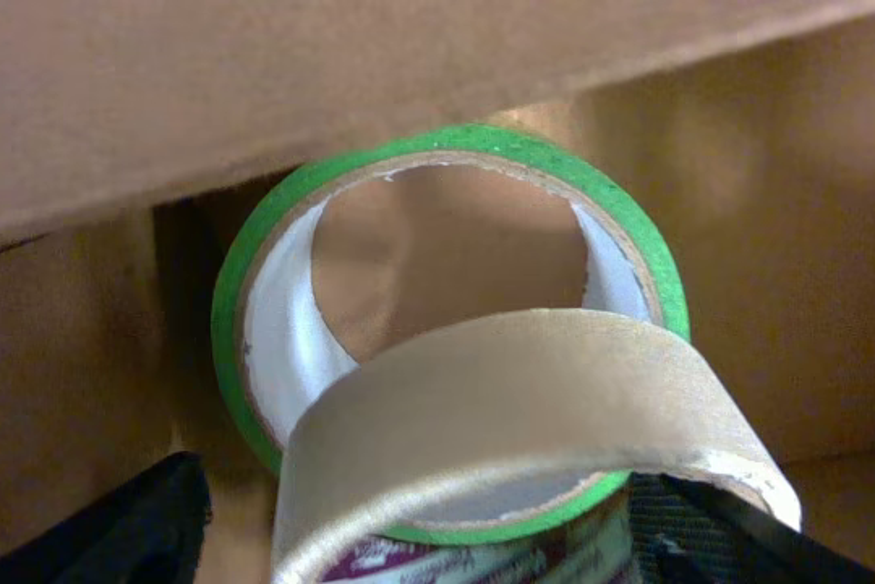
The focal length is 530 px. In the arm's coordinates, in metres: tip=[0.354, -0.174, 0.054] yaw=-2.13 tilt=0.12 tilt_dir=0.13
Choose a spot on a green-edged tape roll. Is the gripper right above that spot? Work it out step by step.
Green-edged tape roll: at (488, 140)
Where the gripper would land: (440, 342)
Gap right in the image ≈ 0.009 m
Gap up in the image ≈ 0.059 m
Image right, in the arm's axes = (cos(yaw), sin(yaw)) = (cos(-2.13), sin(-2.13)) = (-0.531, -0.848)
Image up, in the arm's axes = (-sin(yaw), cos(yaw)) = (0.848, -0.531)
Move = gap right * image right + gap up * image up = 0.009 * (-0.531, -0.848) + 0.059 * (0.848, -0.531) = (0.045, -0.039) m
New position = tip + move = (0.354, -0.174) + (0.045, -0.039) = (0.399, -0.213) m
Distance to move = sqrt(0.045^2 + (-0.039)^2) = 0.060 m
Lined up (within 0.02 m)? 0.060 >= 0.02, so no
